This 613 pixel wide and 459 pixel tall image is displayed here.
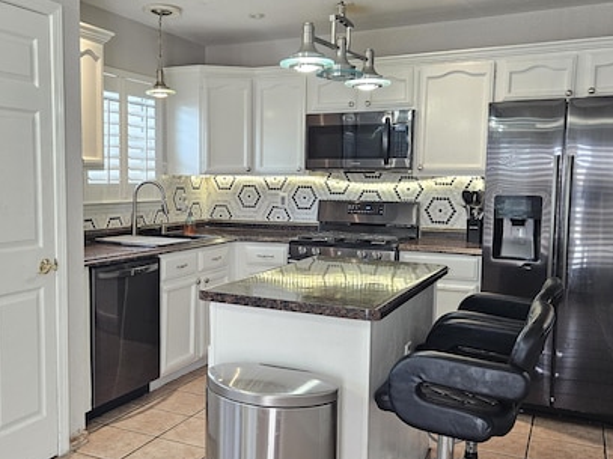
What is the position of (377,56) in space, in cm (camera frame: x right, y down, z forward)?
(52, -129, 477)

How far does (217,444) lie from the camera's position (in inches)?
80.1

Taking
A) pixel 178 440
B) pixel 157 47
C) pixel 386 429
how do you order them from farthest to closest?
pixel 157 47, pixel 178 440, pixel 386 429

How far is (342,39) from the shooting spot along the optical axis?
2663 mm

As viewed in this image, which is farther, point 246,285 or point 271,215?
point 271,215

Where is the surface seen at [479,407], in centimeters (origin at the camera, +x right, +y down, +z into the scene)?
(56, 58, 210)

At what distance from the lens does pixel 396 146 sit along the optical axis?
178 inches

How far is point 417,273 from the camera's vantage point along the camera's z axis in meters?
2.93

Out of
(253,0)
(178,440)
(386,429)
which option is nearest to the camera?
(386,429)

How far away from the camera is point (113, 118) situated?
4.17 metres

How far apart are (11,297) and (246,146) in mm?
2650

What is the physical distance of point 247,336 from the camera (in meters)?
2.35

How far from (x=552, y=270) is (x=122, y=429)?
100 inches

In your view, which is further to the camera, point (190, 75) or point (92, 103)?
point (190, 75)

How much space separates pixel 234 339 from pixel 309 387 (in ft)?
1.50

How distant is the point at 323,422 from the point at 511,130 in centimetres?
238

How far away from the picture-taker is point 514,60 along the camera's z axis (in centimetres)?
422

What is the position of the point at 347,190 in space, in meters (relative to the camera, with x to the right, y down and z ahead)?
(0.32, -0.32, 5.14)

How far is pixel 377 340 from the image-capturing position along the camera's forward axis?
2.25 meters

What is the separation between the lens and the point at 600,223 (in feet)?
11.8

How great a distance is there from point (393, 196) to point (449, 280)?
106cm

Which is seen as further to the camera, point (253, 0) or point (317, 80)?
point (317, 80)

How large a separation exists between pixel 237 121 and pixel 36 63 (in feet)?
7.61
